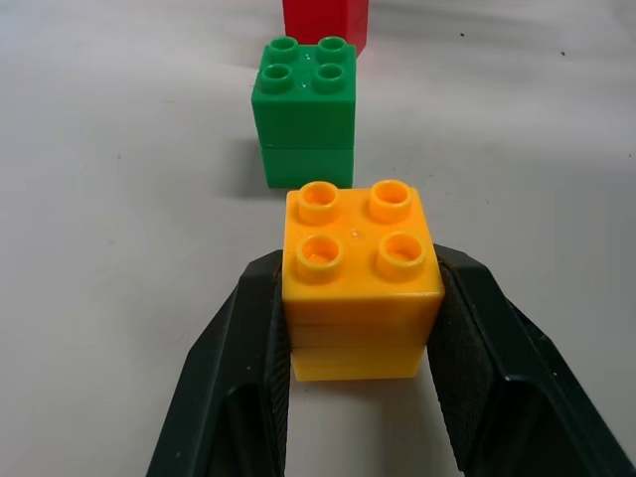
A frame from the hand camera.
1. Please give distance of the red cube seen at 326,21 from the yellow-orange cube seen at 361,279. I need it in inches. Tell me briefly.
Around 5.1 inches, point to point.
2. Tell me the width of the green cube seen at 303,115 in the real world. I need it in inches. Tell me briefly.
My estimate is 1.2 inches.
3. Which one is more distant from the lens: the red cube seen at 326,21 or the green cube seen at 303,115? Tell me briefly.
I'd go with the red cube.
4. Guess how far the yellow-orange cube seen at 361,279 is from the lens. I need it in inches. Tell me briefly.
3.0 inches, roughly.
